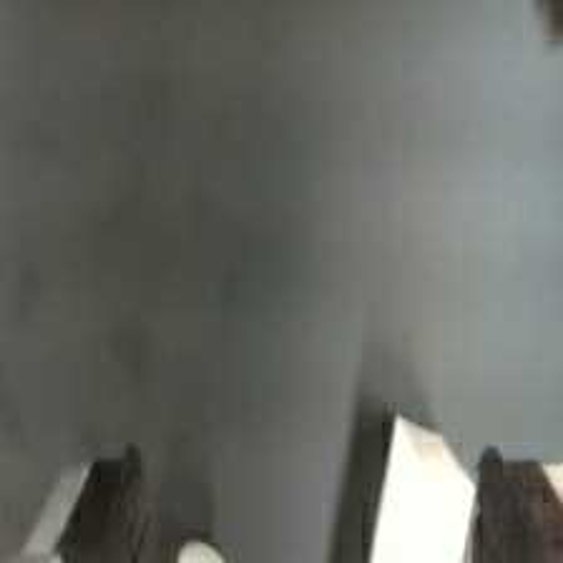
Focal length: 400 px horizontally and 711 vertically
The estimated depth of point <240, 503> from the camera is 18 cm.
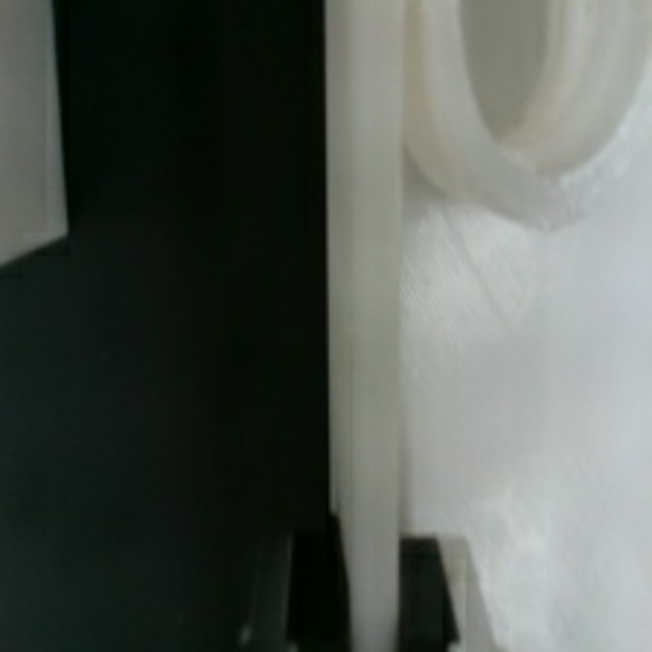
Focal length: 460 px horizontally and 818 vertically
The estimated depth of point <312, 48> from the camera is 10 cm.
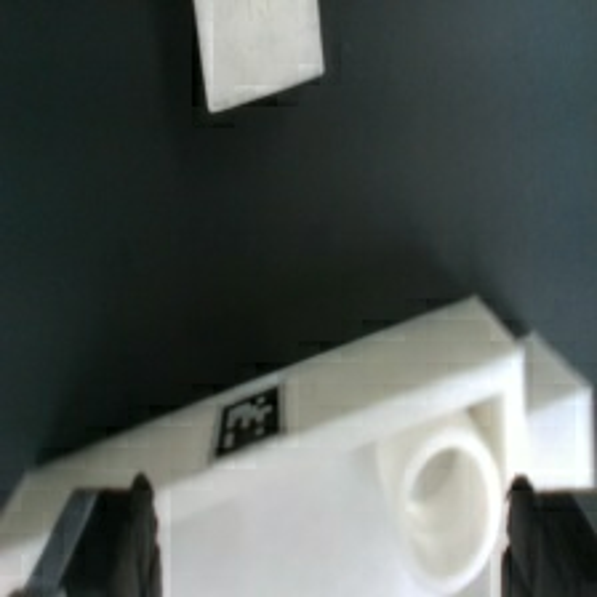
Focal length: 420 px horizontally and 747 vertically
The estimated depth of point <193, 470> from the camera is 12 cm.
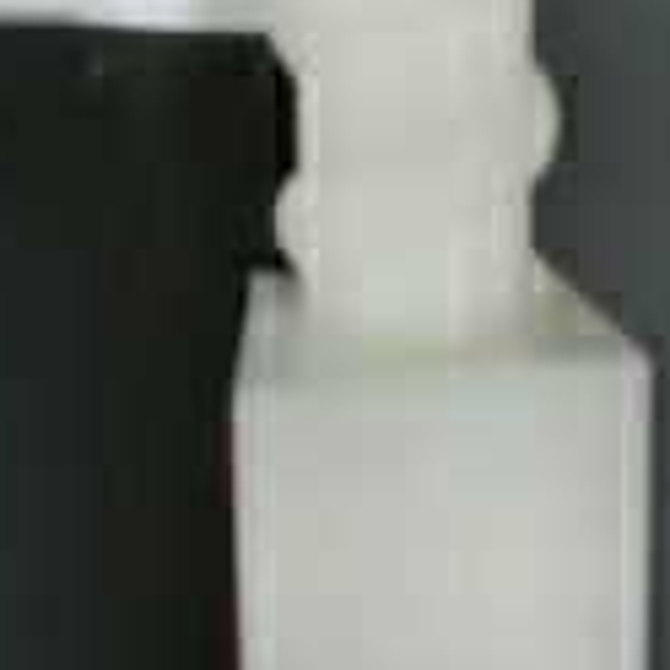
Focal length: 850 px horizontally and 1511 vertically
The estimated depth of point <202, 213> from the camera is 9 cm.
